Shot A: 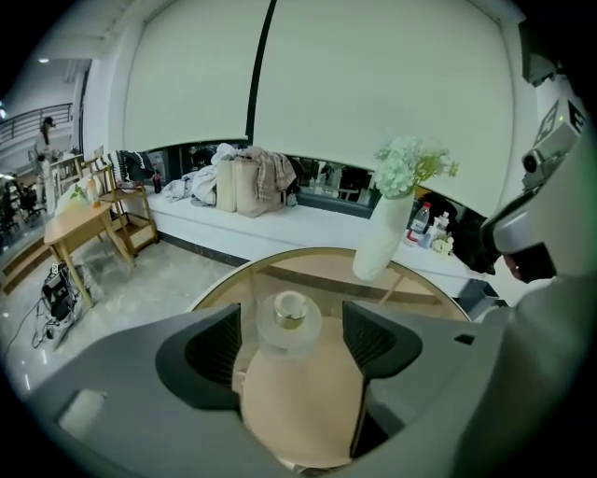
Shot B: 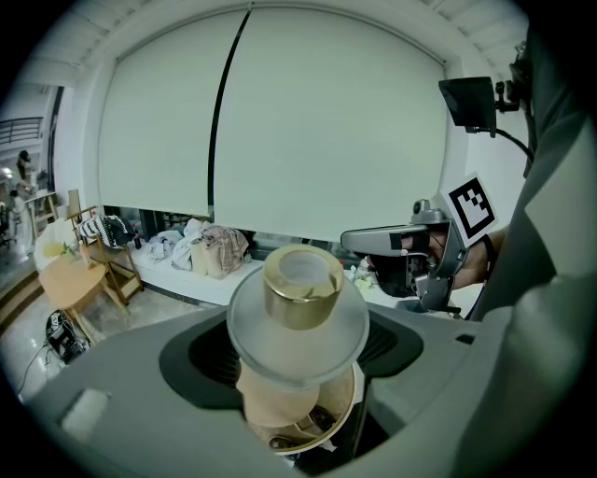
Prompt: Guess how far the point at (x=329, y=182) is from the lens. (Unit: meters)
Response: about 0.869 m

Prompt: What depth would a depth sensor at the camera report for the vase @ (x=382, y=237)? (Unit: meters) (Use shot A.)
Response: about 0.233 m

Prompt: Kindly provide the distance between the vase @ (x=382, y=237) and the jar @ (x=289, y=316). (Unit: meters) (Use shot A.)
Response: about 0.210 m

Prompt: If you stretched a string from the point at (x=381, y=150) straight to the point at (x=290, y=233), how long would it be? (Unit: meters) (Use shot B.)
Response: about 0.856 m

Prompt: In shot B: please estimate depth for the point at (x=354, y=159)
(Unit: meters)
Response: about 0.811 m

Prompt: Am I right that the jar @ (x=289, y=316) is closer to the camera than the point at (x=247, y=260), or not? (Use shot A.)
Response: yes

